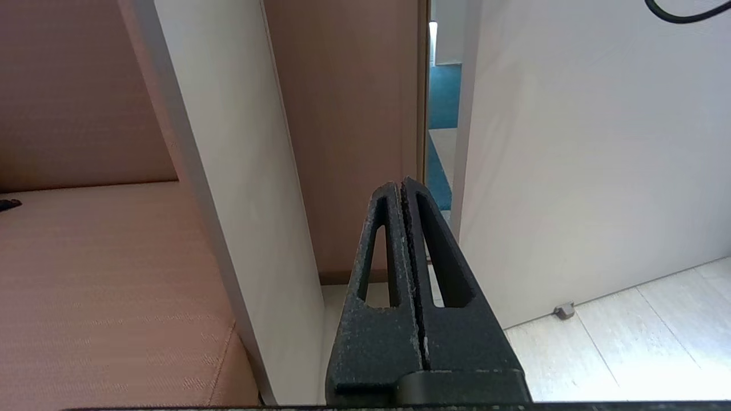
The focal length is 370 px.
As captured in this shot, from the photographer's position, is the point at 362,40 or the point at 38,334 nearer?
the point at 38,334

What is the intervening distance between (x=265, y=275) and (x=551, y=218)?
0.569 meters

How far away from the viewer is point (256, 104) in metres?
0.593

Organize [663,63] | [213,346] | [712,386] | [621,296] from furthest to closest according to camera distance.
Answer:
[621,296], [712,386], [663,63], [213,346]

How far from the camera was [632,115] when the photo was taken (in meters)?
0.656

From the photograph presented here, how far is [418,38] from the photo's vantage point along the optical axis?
72.2 cm

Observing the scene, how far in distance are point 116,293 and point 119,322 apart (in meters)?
0.065

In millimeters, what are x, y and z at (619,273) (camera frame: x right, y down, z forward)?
(642, 160, 931)

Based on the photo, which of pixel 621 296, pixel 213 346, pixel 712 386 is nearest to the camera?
pixel 213 346

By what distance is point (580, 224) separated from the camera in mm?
783

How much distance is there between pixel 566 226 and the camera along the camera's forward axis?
77.7 cm

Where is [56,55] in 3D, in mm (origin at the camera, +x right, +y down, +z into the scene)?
(-573, -288, 679)

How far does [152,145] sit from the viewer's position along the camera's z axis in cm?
81.2

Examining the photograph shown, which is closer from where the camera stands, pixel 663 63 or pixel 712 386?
pixel 663 63

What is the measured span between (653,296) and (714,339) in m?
0.141

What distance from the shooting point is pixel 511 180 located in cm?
67.4

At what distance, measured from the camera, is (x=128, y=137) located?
0.793 metres

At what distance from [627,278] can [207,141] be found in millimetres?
1043

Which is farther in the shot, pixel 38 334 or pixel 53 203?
pixel 53 203

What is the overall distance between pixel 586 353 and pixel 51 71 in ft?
4.174

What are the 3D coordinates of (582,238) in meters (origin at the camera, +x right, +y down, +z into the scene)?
(0.476, 0.061, 0.812)

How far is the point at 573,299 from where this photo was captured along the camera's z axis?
3.069ft

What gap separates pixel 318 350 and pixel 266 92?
2.022ft
